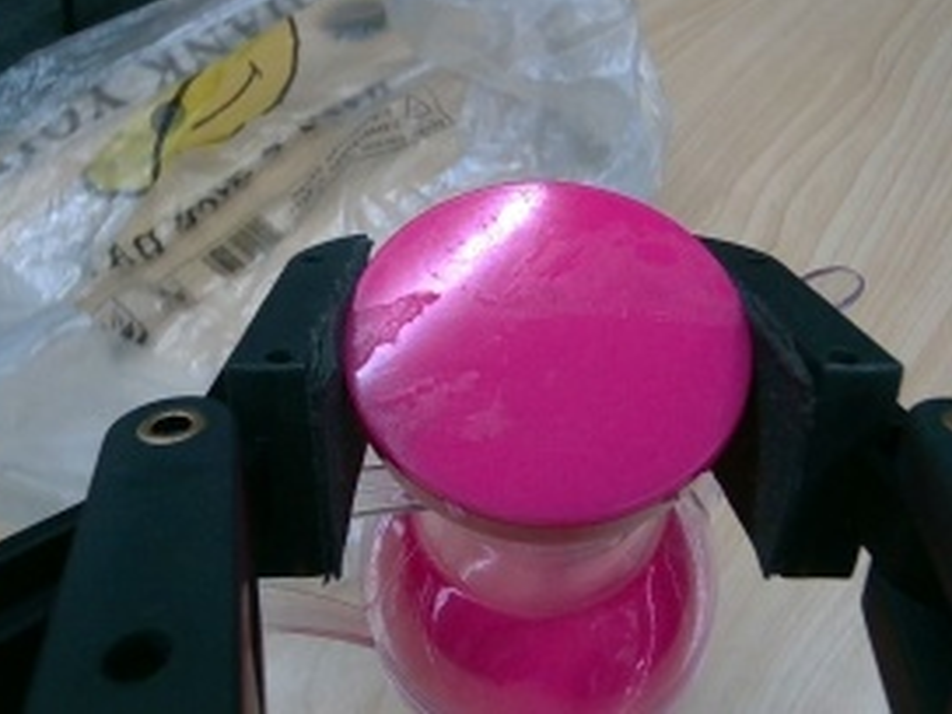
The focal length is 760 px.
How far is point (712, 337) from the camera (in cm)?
8.6
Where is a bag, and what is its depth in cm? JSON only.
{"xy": [85, 327], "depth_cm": 18.5}
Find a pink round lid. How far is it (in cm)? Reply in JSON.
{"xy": [544, 351], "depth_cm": 8.4}
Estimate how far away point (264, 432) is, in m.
0.078
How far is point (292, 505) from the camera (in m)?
0.081
